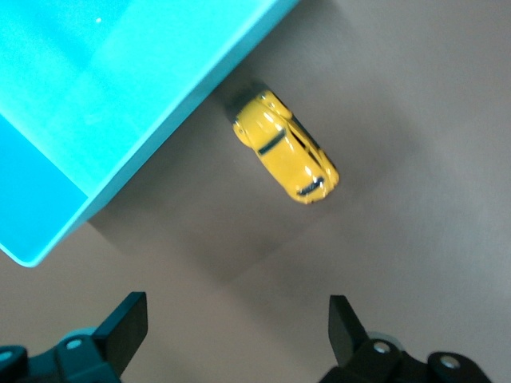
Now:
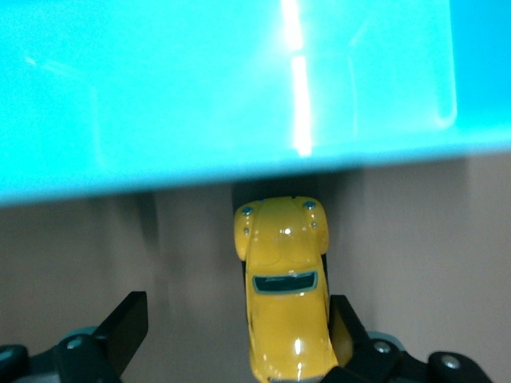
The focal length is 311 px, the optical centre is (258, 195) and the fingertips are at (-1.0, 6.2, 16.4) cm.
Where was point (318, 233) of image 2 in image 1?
[275, 105]
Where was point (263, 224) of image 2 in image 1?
[246, 122]
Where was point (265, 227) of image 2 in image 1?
[248, 123]
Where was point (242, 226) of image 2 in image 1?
[237, 130]
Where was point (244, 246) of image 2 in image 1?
[245, 139]
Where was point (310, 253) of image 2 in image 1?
[277, 120]
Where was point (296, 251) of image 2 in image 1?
[267, 123]
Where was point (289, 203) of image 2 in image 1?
[254, 103]
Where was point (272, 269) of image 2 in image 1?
[263, 141]
